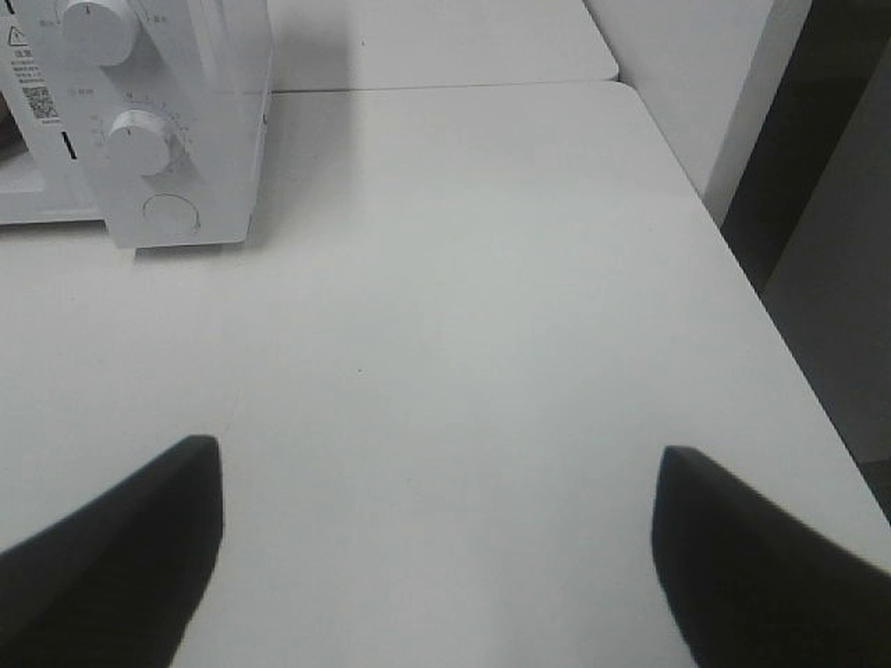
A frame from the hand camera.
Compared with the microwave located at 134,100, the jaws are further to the right in the image.
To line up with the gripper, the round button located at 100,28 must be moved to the right in this image.
